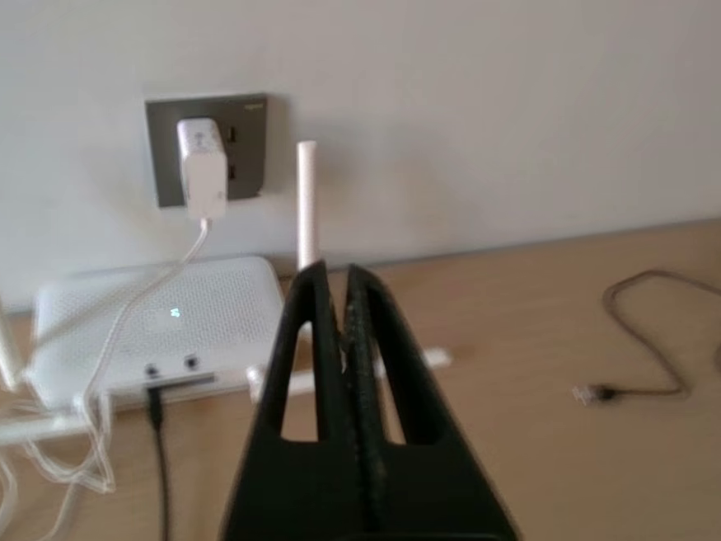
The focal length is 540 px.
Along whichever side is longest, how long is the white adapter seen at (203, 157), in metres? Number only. 0.068
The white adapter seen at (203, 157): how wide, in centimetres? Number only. 3.0
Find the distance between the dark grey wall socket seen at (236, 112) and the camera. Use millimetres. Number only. 379
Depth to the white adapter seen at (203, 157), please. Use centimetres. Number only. 34.8
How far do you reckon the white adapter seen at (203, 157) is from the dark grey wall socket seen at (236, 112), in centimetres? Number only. 5.4
